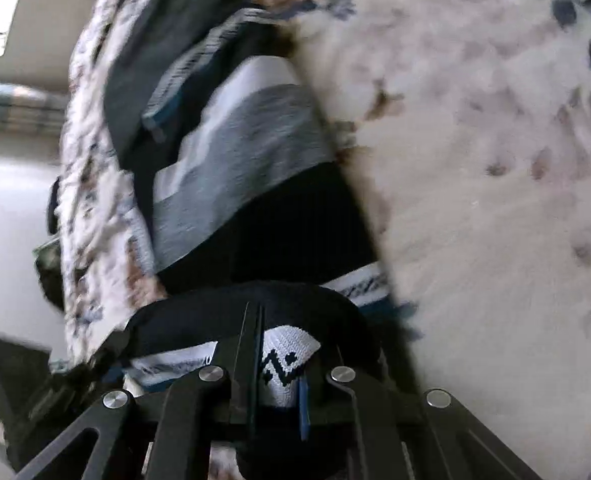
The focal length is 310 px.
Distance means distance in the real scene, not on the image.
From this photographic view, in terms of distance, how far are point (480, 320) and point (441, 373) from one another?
44 millimetres

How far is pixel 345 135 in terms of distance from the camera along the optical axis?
0.232m

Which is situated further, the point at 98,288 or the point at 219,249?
the point at 98,288

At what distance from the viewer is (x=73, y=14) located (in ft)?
3.367

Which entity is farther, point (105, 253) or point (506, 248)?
point (105, 253)

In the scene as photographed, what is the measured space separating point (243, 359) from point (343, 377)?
0.102 feet

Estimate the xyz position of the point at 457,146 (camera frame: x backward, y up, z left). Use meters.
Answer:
(-0.180, 0.061, -0.108)

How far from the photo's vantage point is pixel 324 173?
213mm

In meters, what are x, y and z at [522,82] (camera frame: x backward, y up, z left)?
(-0.147, 0.103, -0.155)

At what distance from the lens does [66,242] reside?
2.509 feet

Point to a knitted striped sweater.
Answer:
(247, 173)

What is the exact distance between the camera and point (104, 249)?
526 millimetres

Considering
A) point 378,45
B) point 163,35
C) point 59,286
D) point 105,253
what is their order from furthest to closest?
1. point 59,286
2. point 105,253
3. point 163,35
4. point 378,45

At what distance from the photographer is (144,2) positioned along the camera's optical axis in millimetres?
496

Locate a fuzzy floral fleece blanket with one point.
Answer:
[505,143]

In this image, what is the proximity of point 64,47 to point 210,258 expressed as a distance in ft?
6.493

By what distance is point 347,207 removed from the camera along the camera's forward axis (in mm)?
212

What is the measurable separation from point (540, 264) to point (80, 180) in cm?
89.6

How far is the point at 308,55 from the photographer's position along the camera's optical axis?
0.253 metres
